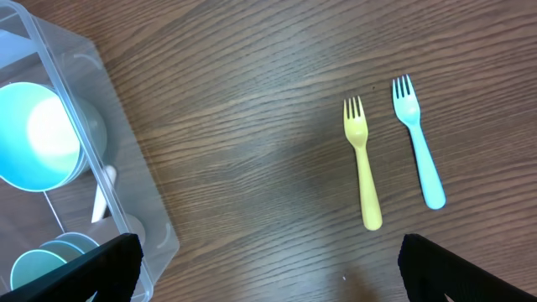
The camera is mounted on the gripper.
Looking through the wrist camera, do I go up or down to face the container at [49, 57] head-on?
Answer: Up
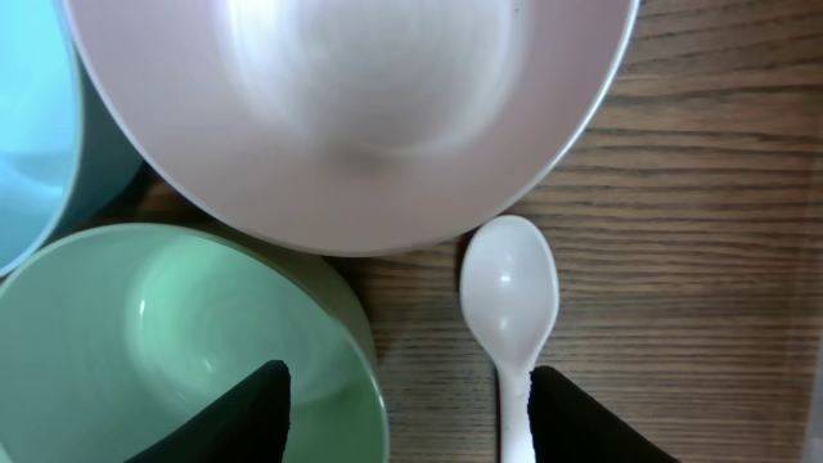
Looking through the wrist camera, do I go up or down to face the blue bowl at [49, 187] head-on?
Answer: Up
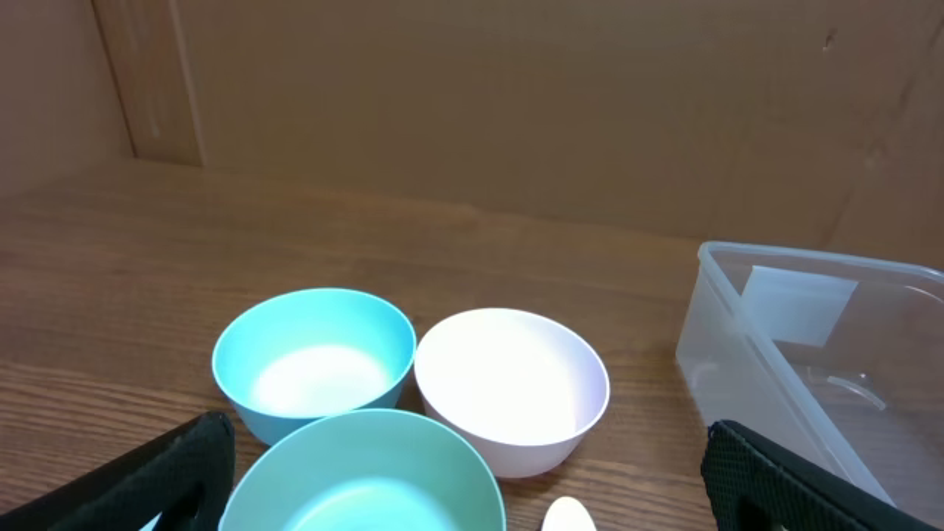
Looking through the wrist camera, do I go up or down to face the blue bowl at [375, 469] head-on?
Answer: Down
